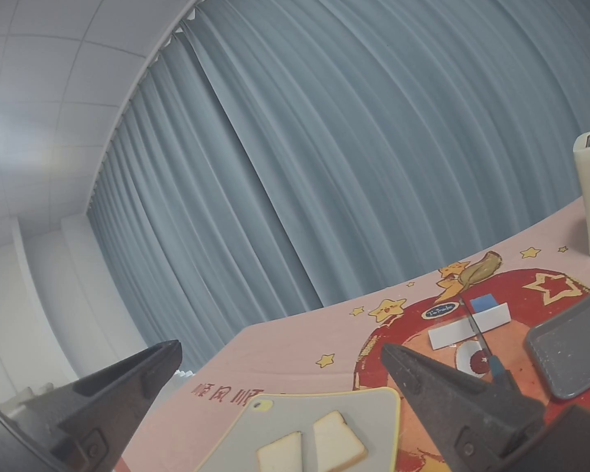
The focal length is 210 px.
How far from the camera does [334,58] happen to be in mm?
824

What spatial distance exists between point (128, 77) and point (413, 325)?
2505mm

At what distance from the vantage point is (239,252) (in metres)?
1.32

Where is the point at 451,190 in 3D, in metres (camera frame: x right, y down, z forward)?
(0.672, -0.195, 0.785)

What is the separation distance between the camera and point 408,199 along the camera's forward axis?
2.855 feet

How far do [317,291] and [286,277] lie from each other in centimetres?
20.6

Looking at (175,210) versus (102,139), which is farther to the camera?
(102,139)

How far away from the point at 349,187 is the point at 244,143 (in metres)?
0.60

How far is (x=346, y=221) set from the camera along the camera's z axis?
40.79 inches

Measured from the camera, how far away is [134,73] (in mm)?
1303

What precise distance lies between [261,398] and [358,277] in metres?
0.81

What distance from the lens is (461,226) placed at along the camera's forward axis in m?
0.80

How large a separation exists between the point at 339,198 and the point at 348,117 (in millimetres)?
384

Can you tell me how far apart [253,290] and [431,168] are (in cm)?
120.1

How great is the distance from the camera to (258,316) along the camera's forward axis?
1400 mm

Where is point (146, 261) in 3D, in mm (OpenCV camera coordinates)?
(-1506, 252, 1862)

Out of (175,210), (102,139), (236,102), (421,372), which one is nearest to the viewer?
(421,372)

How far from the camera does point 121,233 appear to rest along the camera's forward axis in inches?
79.39

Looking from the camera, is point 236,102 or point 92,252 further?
point 92,252

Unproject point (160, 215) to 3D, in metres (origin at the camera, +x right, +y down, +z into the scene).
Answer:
(-1.138, -0.181, 1.595)

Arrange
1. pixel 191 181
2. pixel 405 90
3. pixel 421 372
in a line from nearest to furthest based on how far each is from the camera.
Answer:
1. pixel 421 372
2. pixel 405 90
3. pixel 191 181

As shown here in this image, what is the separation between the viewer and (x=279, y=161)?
1083mm

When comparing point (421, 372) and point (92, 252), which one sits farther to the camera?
point (92, 252)
